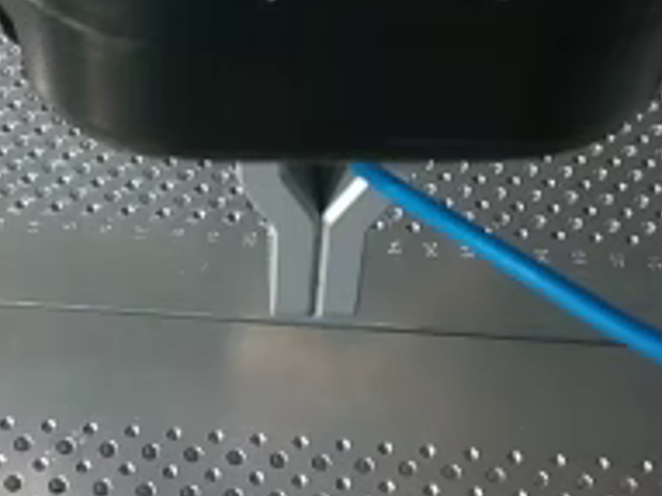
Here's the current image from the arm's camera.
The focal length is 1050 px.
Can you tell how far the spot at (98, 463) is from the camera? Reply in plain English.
Roughly 19.0in from the viewpoint.
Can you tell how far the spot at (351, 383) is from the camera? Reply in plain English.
Roughly 20.6in from the viewpoint.
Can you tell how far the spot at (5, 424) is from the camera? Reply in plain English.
Roughly 19.3in from the viewpoint.
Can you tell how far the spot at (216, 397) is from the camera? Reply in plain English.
Roughly 20.1in from the viewpoint.
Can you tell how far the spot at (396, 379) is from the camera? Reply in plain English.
Roughly 20.7in from the viewpoint.
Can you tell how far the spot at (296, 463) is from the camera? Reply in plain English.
Roughly 19.4in from the viewpoint.
